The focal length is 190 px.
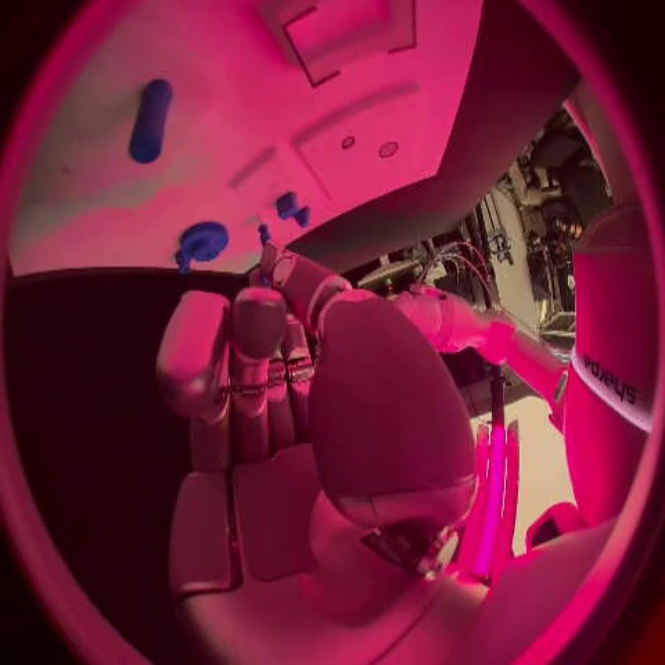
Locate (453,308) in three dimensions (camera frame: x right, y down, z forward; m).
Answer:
(0.260, -0.036, 0.335)

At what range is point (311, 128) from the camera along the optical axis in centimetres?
11.7

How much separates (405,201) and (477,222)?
1.352 feet

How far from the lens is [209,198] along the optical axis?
142 millimetres

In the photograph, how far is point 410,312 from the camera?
1.061 ft

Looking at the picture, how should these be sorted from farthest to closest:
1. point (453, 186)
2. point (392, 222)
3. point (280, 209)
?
point (392, 222)
point (453, 186)
point (280, 209)

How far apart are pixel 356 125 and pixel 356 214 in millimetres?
182

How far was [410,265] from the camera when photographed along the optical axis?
1544 millimetres

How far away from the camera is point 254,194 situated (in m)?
0.166

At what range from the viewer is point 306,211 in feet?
0.704

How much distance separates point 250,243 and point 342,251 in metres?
0.278

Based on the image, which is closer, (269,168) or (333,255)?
(269,168)

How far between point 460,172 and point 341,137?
24.0 cm

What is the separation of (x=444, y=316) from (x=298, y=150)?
0.339 metres

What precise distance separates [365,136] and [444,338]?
0.328 m

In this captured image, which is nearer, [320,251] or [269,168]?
[269,168]

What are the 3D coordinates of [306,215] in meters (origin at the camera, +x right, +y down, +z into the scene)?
(-0.026, -0.114, 0.215)

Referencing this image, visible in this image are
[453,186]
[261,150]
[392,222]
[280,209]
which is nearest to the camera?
[261,150]

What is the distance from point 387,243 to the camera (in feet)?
1.721

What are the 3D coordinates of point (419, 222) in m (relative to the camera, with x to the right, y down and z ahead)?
(0.235, -0.222, 0.419)

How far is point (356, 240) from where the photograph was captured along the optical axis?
0.430 m

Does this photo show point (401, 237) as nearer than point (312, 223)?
No

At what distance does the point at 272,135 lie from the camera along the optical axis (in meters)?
0.111
